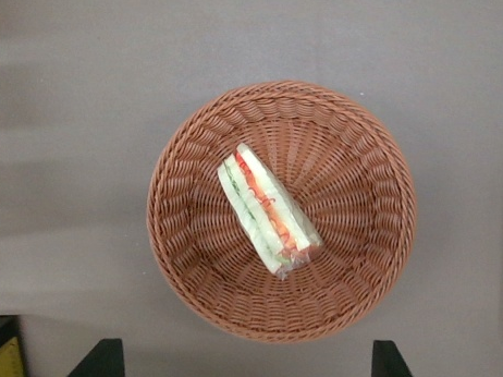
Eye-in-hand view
Is a sandwich in the frame? Answer: Yes.
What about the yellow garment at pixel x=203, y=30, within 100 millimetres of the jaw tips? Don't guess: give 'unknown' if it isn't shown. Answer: unknown
